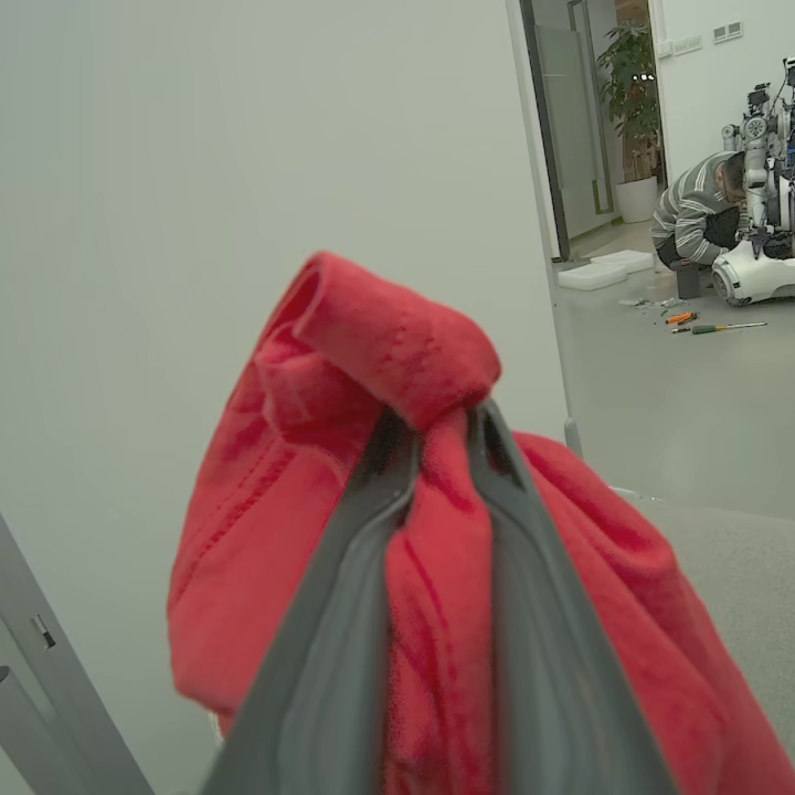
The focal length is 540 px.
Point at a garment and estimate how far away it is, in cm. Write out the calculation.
Pixel: (690, 200)
Edge pixels: (687, 171), (706, 264)
Size in pixels = sqrt((706 - 687)^2 + (264 - 171)^2) = 95 px
Actual size: about 48.4 cm
Depth = focal length * actual size / size in pixels = 540 * 48.4 / 95 = 275.1 cm
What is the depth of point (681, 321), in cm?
255.1
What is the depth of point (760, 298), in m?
2.40
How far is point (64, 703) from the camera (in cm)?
49.3
